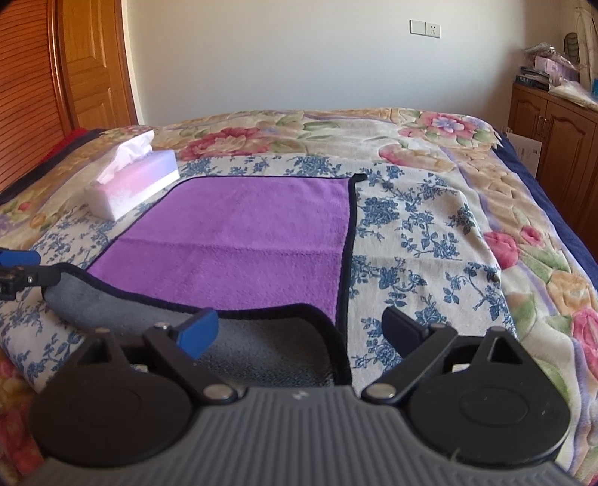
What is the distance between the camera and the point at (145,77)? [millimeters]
1338
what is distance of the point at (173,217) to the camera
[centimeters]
30.6
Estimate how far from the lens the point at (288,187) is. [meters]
0.349
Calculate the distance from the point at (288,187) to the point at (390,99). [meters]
1.218
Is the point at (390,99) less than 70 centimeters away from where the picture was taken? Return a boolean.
False
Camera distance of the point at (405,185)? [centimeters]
34.1
